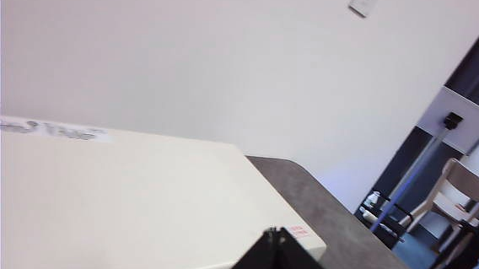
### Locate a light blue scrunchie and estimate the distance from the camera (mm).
The camera can't see the light blue scrunchie from here.

